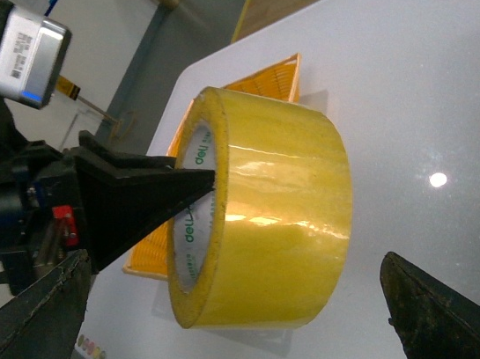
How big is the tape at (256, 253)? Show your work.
Physical size ≈ 8.7 cm
Edge pixels: (247, 327), (275, 100)
Size in pixels = sqrt((275 - 247)^2 + (327 - 100)^2) = 229 px
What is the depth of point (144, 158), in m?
0.196
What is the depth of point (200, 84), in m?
0.912
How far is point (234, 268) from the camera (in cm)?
11.2
